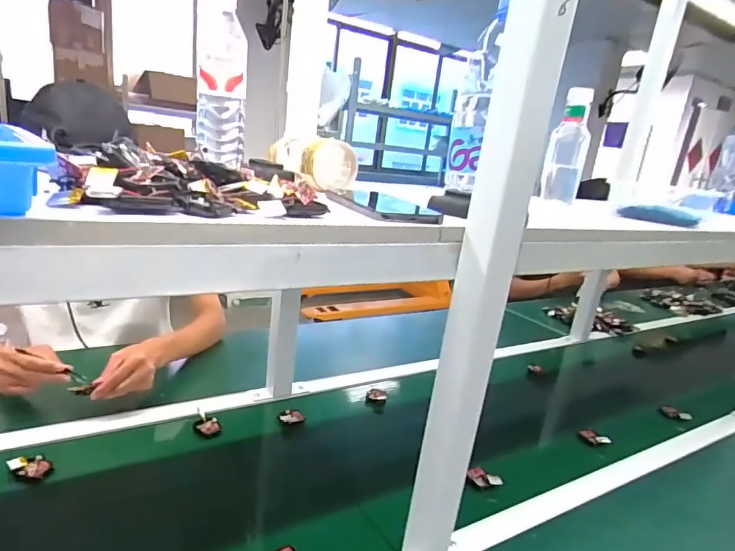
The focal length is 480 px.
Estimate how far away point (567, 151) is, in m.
0.841
